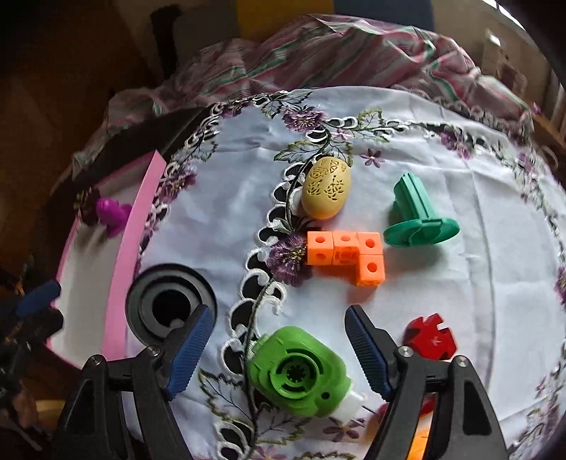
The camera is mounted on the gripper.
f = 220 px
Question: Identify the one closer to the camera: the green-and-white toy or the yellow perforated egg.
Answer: the green-and-white toy

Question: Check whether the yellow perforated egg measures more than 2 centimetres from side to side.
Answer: yes

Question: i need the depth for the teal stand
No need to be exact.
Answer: 14 centimetres

